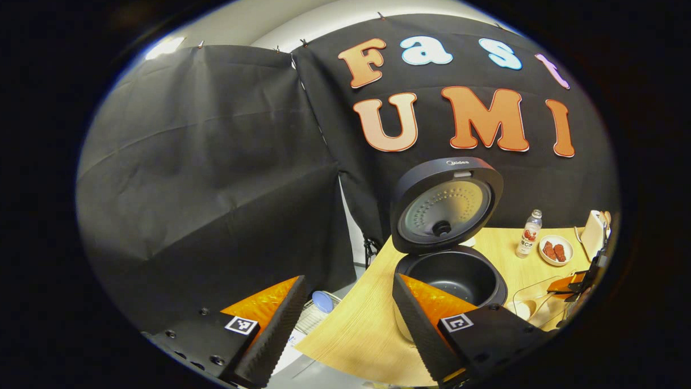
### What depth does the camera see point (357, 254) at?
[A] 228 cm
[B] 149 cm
[B] 149 cm

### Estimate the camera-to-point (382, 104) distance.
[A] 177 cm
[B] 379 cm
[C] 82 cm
[C] 82 cm

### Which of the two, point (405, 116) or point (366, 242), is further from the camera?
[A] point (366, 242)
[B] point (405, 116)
[A] point (366, 242)

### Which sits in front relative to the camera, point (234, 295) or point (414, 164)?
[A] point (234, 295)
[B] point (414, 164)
[A] point (234, 295)

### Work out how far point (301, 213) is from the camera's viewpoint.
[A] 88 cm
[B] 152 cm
[A] 88 cm

